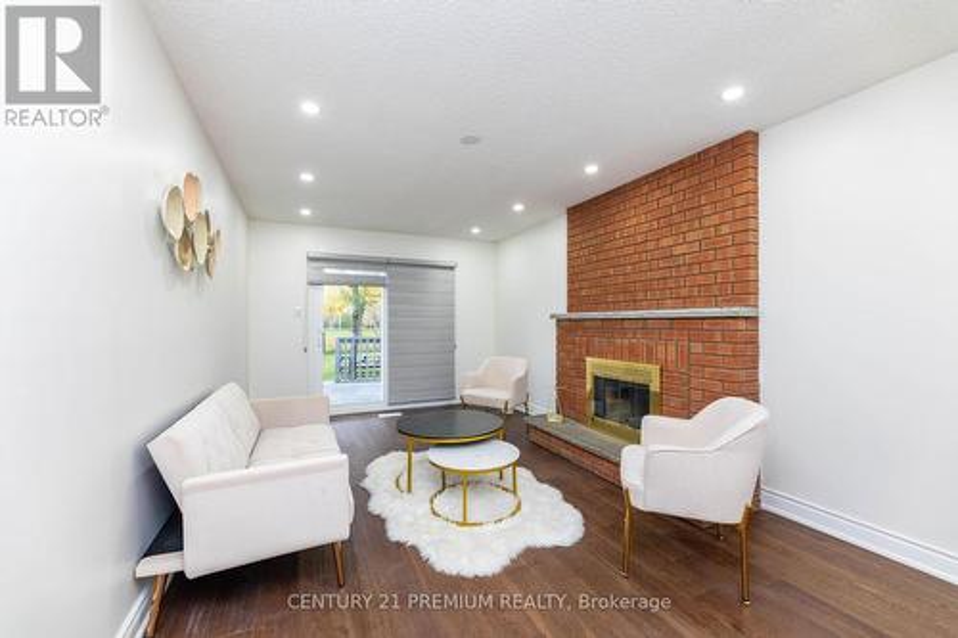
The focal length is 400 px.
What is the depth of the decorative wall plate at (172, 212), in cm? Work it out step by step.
Opposite edges: (169, 186), (176, 240)
Physical span ≈ 27.2 cm
Span in the image = sqrt((176 - 169)^2 + (240 - 186)^2) = 54 px
Distance = focal length * physical span / span in the image = 400 * 27.2 / 54 = 201.5 cm
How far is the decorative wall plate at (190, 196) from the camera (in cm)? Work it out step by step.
Opposite edges: (191, 172), (192, 221)
Physical span ≈ 27.3 cm
Span in the image = sqrt((192 - 191)^2 + (221 - 172)^2) = 49 px
Distance = focal length * physical span / span in the image = 400 * 27.3 / 49 = 222.9 cm
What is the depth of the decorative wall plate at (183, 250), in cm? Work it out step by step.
Opposite edges: (185, 230), (190, 270)
Physical span ≈ 22.3 cm
Span in the image = sqrt((190 - 185)^2 + (270 - 230)^2) = 40 px
Distance = focal length * physical span / span in the image = 400 * 22.3 / 40 = 223.0 cm
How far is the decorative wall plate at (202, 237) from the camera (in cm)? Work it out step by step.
Opposite edges: (202, 210), (200, 265)
Physical span ≈ 33.2 cm
Span in the image = sqrt((202 - 200)^2 + (265 - 210)^2) = 55 px
Distance = focal length * physical span / span in the image = 400 * 33.2 / 55 = 241.5 cm
